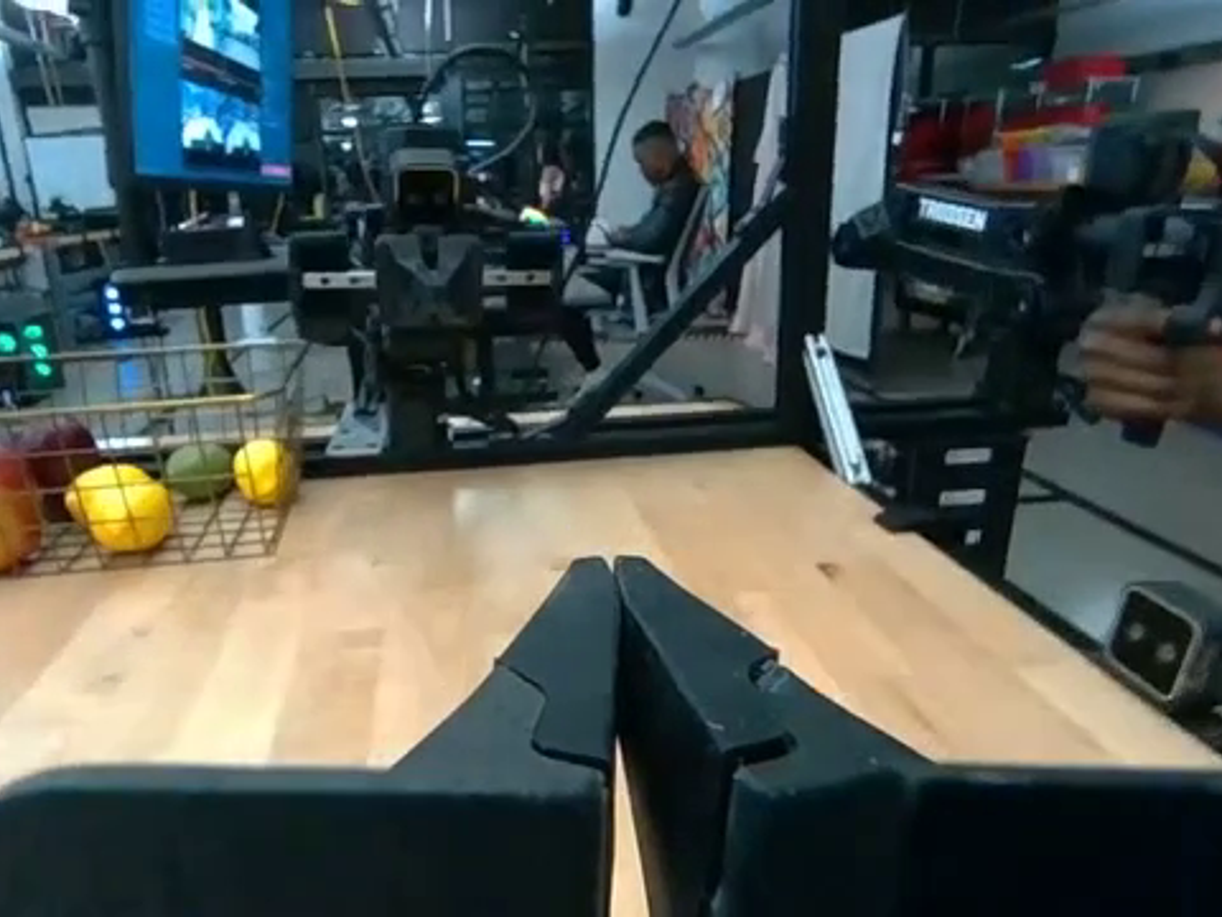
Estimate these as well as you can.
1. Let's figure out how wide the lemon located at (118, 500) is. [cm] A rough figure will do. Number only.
8
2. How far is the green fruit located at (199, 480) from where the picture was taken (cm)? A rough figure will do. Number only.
70
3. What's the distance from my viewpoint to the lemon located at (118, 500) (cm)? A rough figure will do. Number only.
59
